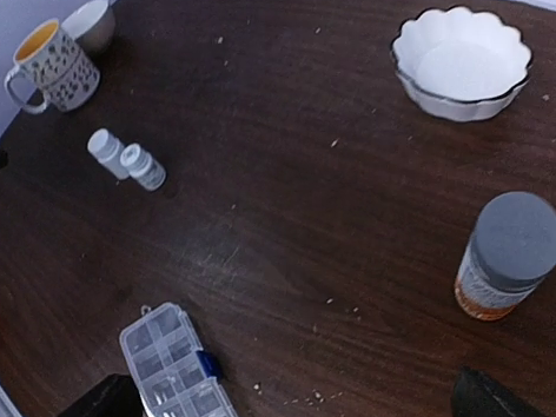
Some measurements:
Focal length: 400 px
Prompt: Is the bottle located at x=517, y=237 at a distance of at most 36 cm from the gripper's fingertips, in a straight line?
Response: Yes

Prompt: Keeping the camera still, which direction would the white bowl located at x=463, y=63 have to move to be centred left-to-right in the image? Answer left or right.
Response: left

Prompt: Which vertical direction, in this photo, should the gripper move to close the distance between itself and the white bowl located at x=463, y=63?
Response: up

Prompt: If a person carried the white bowl located at x=463, y=63 to the bottle, would they be moving it farther from the camera or closer to the camera?
Response: closer

